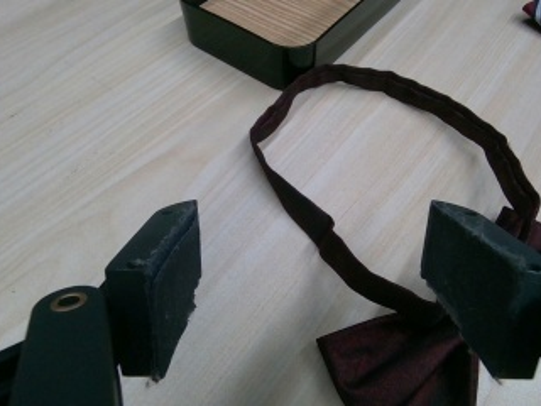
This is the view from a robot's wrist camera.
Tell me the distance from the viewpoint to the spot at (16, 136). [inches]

7.8

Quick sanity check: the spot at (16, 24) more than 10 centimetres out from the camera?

Yep

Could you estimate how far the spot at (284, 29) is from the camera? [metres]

0.235

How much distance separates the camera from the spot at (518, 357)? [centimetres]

7.0

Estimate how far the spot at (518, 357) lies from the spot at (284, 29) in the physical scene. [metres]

0.222

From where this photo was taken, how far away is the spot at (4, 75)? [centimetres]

22.4

